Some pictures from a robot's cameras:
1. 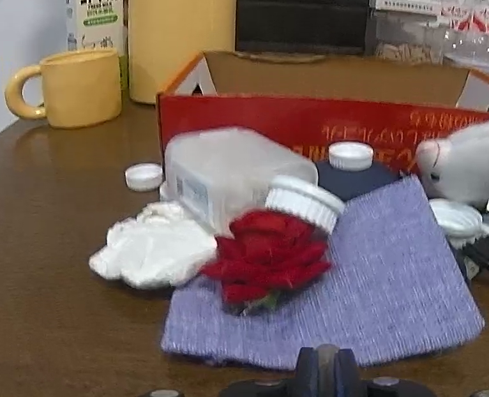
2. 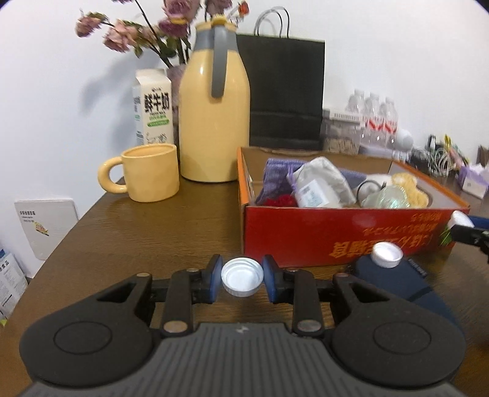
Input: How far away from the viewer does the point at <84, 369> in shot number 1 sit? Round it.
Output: 7 inches
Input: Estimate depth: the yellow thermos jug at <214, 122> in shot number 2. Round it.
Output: 14 inches
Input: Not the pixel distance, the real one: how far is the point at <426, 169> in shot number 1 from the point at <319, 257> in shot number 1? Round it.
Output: 5 inches
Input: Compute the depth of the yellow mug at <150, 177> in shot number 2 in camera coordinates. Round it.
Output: 13 inches
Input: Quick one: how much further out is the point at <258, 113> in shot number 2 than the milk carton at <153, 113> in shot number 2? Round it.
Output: 3 inches
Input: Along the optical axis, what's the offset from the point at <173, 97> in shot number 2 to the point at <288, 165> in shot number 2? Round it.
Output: -7 inches
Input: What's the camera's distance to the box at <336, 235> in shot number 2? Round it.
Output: 8 inches
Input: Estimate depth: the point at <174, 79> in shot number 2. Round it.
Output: 17 inches
